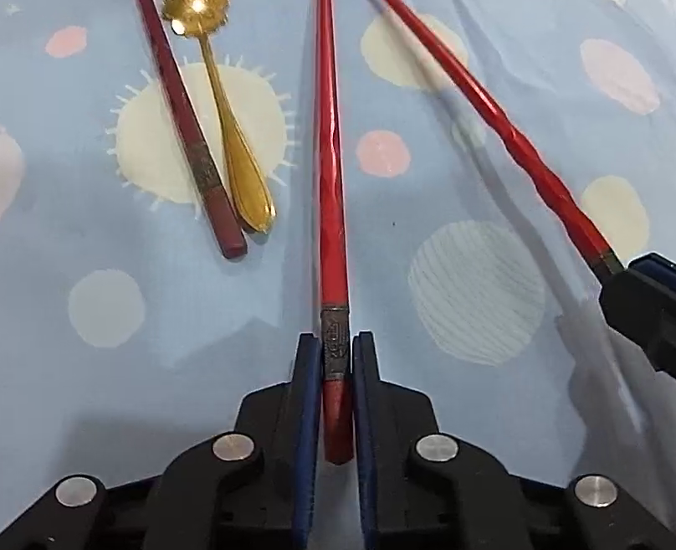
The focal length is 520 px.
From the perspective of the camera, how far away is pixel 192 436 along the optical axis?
0.438ft

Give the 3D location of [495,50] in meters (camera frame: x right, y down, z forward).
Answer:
(0.070, -0.097, 0.204)

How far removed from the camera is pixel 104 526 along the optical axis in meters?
0.07

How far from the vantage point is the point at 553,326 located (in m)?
0.16

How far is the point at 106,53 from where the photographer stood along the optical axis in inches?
6.95

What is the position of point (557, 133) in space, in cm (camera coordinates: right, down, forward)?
(9.0, -5.6, 19.1)

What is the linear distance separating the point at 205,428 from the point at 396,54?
6.20 inches

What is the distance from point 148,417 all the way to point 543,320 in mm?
126

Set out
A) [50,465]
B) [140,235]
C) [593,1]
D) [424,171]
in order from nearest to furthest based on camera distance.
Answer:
[50,465], [140,235], [424,171], [593,1]

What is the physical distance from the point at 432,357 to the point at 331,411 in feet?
0.13

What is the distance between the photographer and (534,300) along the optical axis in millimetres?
164

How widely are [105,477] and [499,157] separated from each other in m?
0.17

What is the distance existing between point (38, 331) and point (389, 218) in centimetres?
11.8

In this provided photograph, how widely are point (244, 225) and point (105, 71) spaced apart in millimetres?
88

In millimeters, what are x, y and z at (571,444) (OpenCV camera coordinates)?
(73, 56, 146)

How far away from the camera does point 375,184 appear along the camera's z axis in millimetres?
172

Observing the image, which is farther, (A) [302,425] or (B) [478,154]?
(B) [478,154]

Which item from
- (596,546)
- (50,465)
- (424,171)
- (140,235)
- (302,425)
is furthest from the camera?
(424,171)

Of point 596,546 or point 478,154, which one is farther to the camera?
point 478,154

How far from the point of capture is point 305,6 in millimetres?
199

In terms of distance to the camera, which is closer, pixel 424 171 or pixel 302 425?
pixel 302 425

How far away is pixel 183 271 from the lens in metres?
0.15

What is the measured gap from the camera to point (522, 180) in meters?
0.18
